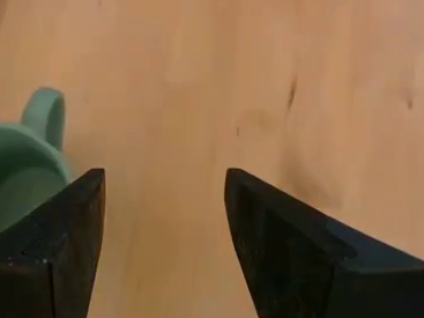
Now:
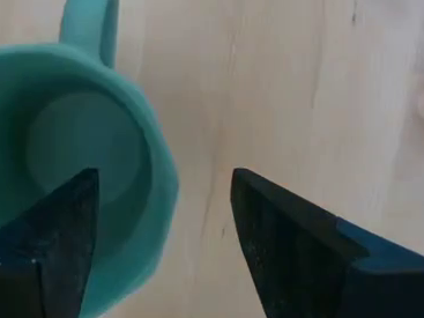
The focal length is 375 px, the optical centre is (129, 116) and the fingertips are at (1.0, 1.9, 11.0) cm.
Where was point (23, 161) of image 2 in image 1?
out of view
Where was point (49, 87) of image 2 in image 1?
[12, 160]
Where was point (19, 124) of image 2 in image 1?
out of view
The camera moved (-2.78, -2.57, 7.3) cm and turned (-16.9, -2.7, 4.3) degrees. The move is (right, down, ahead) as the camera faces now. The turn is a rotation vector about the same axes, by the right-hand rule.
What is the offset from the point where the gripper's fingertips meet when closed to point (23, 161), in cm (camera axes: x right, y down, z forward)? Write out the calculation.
Match in image 1: out of view, so can't triangulate
Depth ~ 20.1 cm
Right of the camera = (x - centre x) * depth / focal length = (23 - 129) * 20.1 / 375 = -5.7 cm
Down from the camera = (y - centre y) * depth / focal length = (161 - 116) * 20.1 / 375 = 2.4 cm
From the fingertips = (right, down, depth) - fingertips = (-5.7, 2.4, 20.1) - (1.0, 1.9, 11.0) = (-6.7, 0.5, 9.1) cm
Between the fingers? no
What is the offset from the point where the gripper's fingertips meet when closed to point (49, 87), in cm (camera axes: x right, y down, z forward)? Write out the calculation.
Match in image 1: (12, 160)
Lens distortion: small
Corrected for the turn = (12, 160) rotated by (16.9, 2.7, -4.3) degrees = (30, 57)
Disparity in y = 57 - 87 = -30 px
Pixels from centre = 57 - 116 = -59 px
Depth = (focal length * move down - pixels from centre * move ahead) / disparity = (375 * (-2.57) - (-59) * 7.3) / (-30) = (-963.75 - (-430.7)) / (-30) = -533.05 / (-30) = 17.8 cm
Right of the camera = (x - centre x) * depth / focal length = (49 - 129) * 17.8 / 375 = -3.8 cm
Down from the camera = (y - centre y) * depth / focal length = (87 - 116) * 17.8 / 375 = -1.4 cm
From the fingertips = (right, down, depth) - fingertips = (-3.8, -1.4, 17.8) - (1.0, 1.9, 11.0) = (-4.8, -3.3, 6.8) cm
Between the fingers? no
